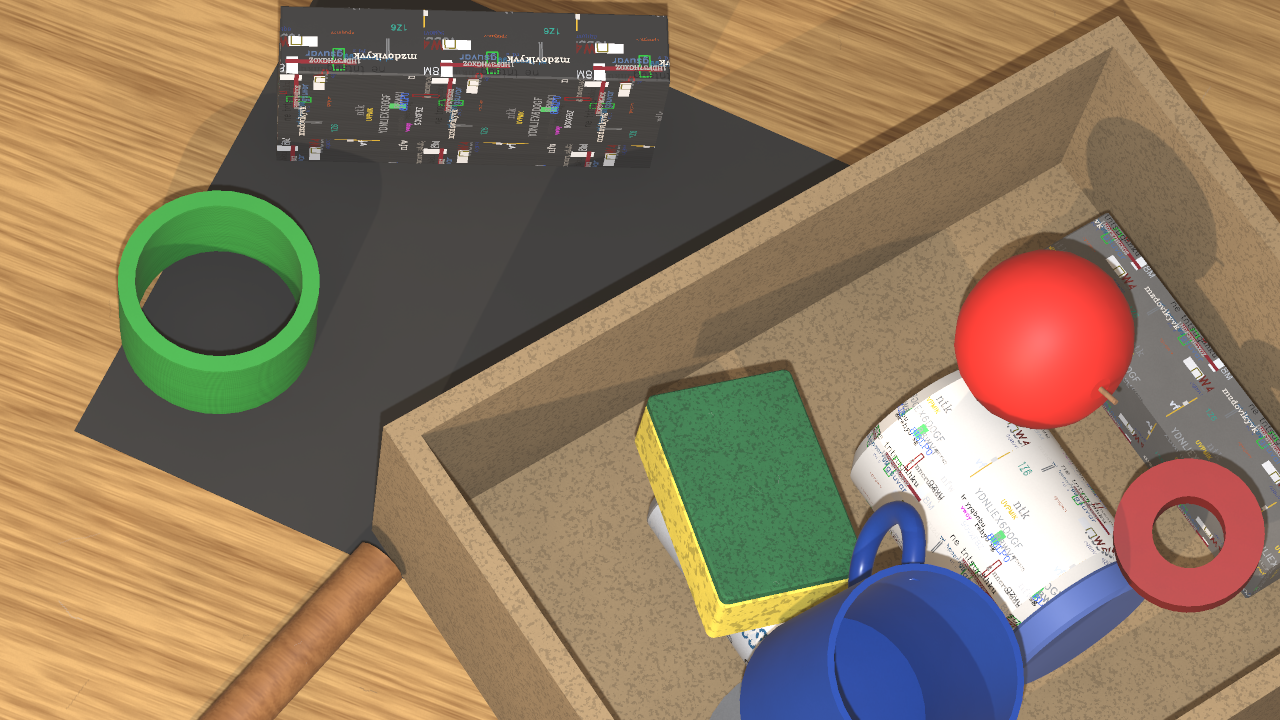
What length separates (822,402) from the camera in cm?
178.9

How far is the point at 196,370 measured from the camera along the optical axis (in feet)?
5.626

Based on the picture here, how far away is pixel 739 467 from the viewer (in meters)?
1.665

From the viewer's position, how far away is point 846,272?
1.799m

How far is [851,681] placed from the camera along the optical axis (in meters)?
1.649

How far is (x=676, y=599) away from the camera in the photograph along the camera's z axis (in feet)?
5.711

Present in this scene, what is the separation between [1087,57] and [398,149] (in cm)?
32.8

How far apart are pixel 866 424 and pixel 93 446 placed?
14.16 inches

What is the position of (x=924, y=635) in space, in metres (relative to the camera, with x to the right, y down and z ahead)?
(0.122, 0.118, 1.636)

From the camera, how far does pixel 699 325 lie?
1.734m

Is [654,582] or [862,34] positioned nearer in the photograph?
[654,582]

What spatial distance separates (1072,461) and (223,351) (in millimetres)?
401

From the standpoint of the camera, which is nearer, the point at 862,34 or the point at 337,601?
the point at 337,601

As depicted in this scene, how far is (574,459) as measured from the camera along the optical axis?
69.45 inches

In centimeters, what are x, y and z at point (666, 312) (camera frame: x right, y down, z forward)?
(1.2, -2.1, 169.1)

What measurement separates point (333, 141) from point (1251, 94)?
45.8cm
